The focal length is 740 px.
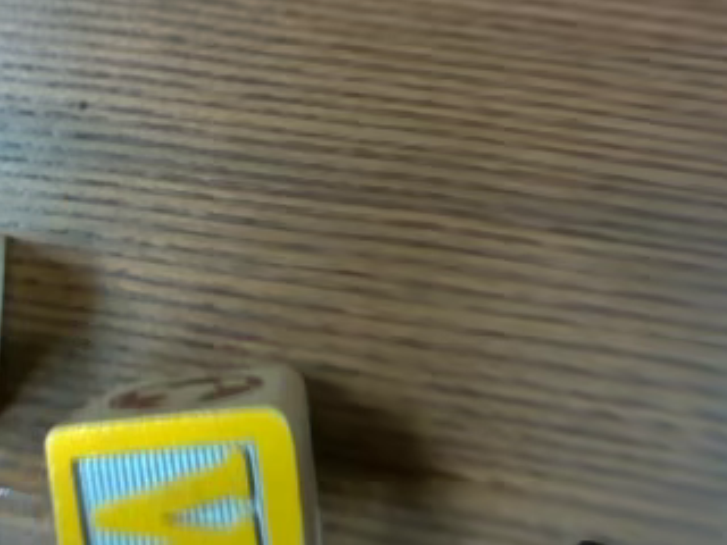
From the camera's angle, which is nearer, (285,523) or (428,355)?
(285,523)

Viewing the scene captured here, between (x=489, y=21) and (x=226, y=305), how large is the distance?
0.189ft

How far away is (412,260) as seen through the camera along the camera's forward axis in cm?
11.3

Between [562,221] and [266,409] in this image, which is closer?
[266,409]

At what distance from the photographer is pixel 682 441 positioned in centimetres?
11.5

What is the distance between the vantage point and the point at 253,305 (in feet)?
0.369

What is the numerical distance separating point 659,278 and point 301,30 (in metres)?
0.065

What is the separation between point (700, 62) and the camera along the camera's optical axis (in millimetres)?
114

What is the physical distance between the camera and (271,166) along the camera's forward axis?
0.112m

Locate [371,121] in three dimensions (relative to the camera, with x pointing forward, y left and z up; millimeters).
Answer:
(112, -1, 23)

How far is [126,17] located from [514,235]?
6.8 centimetres

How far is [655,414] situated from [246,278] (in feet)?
0.213

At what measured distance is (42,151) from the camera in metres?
0.111

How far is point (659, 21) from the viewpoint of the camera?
0.374 feet

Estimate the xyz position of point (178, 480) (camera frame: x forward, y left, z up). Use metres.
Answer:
(0.080, 0.021, -0.023)

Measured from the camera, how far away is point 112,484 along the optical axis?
0.080 meters

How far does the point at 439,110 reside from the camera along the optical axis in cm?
11.3

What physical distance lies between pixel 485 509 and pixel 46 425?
0.070 meters

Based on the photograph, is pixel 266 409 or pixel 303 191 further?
pixel 303 191

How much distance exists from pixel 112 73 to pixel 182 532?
70 millimetres

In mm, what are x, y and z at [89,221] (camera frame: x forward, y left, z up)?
(112, 43, 8)
